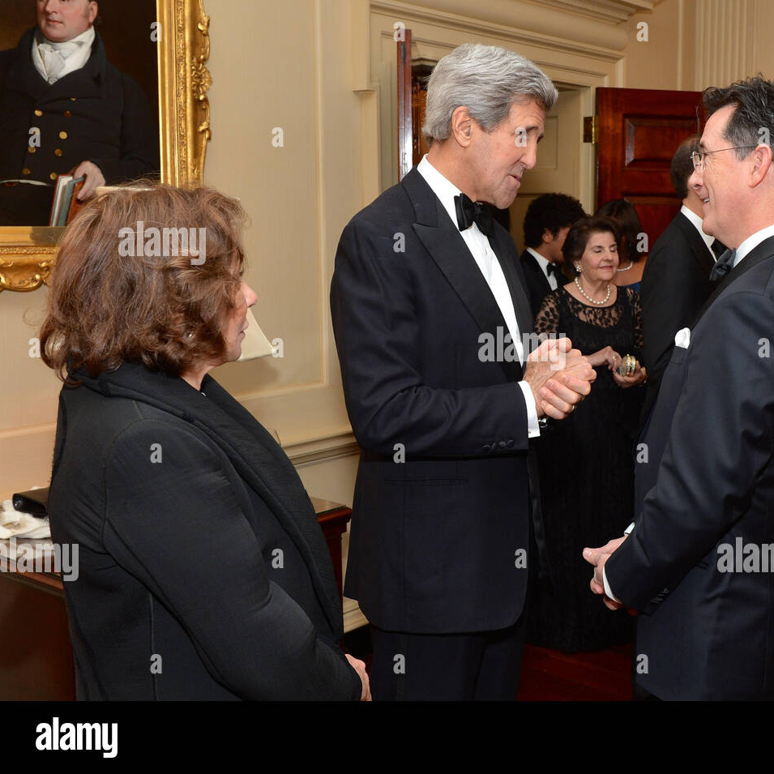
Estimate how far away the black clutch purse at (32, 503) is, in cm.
252.5
